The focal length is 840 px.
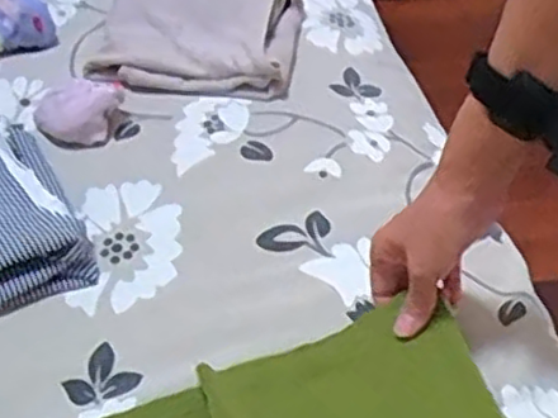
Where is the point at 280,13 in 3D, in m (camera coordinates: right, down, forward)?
(0.003, -0.208, 0.907)

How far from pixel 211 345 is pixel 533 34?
12.55 inches

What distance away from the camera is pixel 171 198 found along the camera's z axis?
74.3 centimetres

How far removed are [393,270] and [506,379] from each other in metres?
0.113

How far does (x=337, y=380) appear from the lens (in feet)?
1.922

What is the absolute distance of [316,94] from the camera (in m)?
0.864

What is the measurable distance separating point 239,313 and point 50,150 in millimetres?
252

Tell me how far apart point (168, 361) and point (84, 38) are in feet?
1.422

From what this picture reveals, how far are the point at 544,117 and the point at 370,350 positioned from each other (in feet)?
0.667

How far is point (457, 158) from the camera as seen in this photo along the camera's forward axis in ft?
1.766

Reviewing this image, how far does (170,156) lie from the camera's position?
2.565 ft

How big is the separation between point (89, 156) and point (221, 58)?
0.586 ft

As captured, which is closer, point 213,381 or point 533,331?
point 213,381

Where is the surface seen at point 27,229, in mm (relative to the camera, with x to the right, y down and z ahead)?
(-196, 17, 662)

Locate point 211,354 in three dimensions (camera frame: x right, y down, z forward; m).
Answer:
(-0.050, 0.109, 0.623)

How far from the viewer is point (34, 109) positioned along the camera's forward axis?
814 mm

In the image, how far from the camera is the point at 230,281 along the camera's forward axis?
0.673 meters

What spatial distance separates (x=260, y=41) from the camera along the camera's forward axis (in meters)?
0.859

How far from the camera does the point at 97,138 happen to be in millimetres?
790
